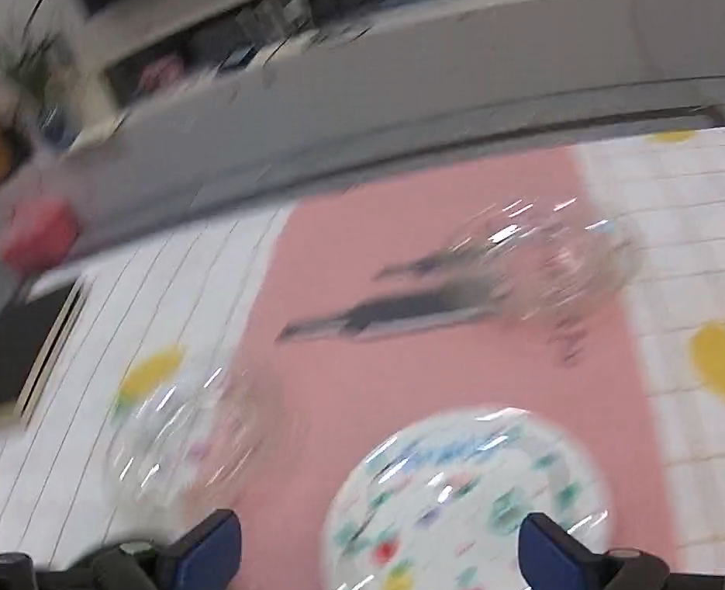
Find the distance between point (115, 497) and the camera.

0.378 m.

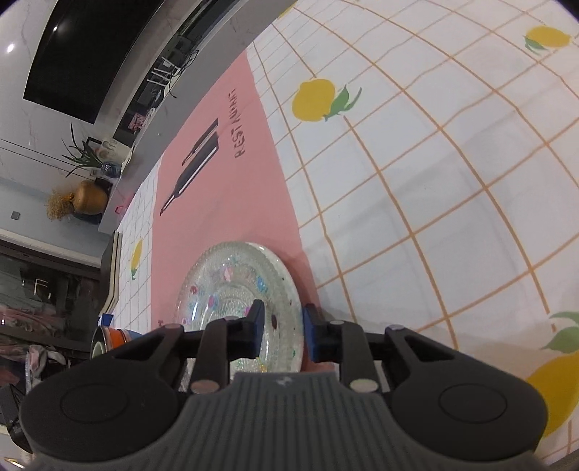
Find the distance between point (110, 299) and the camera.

0.533 m.

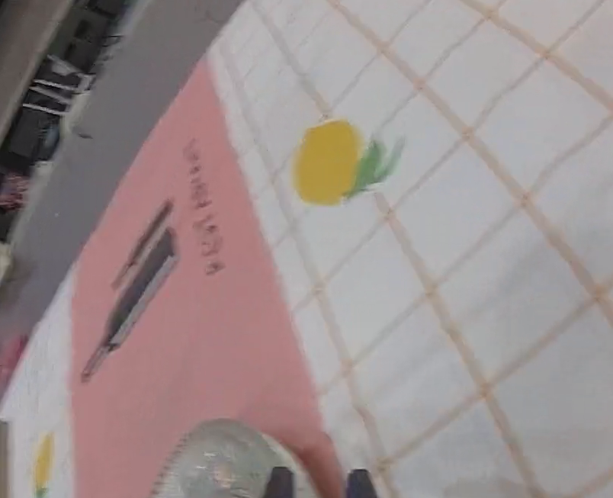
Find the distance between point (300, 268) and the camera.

0.285 m.

